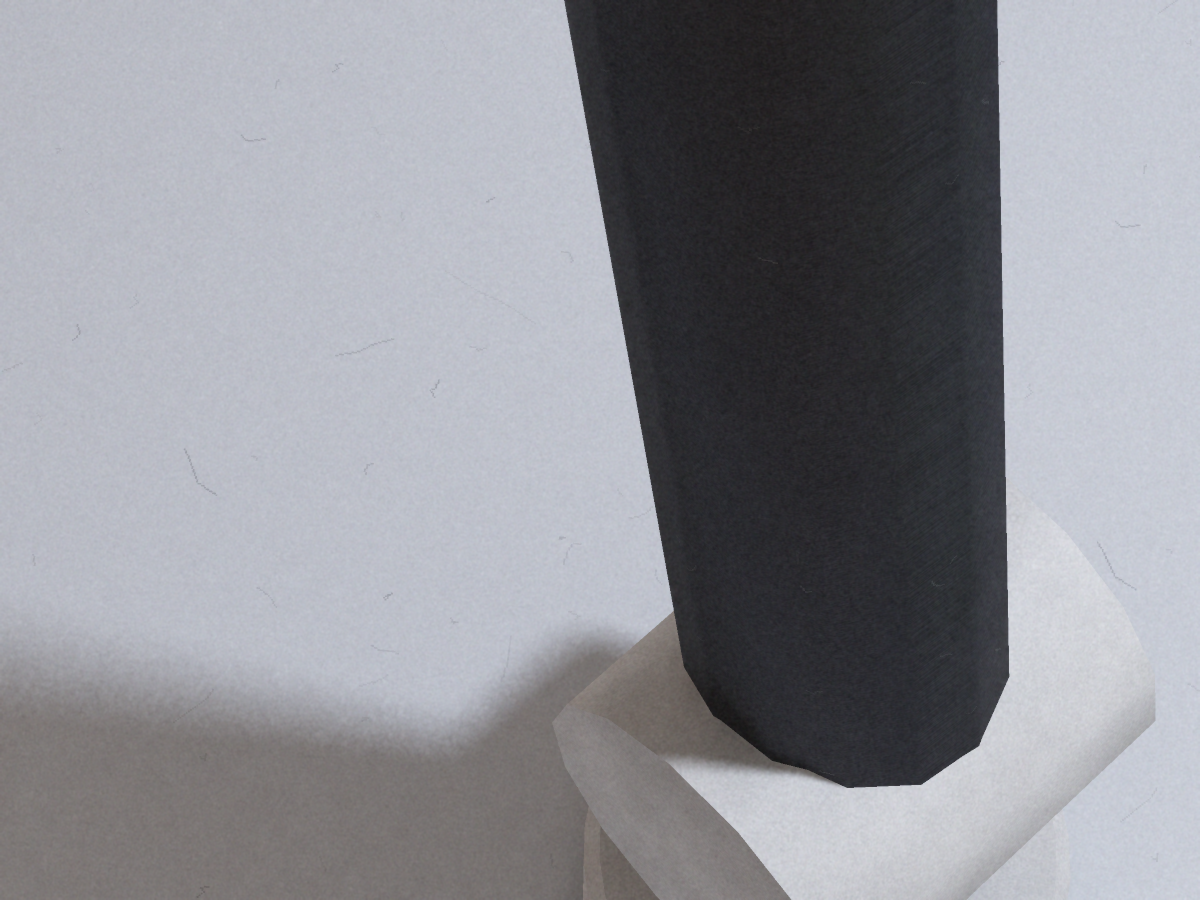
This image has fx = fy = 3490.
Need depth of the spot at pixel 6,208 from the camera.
Around 100.0 cm.
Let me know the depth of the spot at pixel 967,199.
Around 59.9 cm.
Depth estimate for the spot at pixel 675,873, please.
Around 80.6 cm.
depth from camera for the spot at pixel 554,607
Around 94.9 cm.
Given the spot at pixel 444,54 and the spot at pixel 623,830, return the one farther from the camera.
The spot at pixel 444,54.
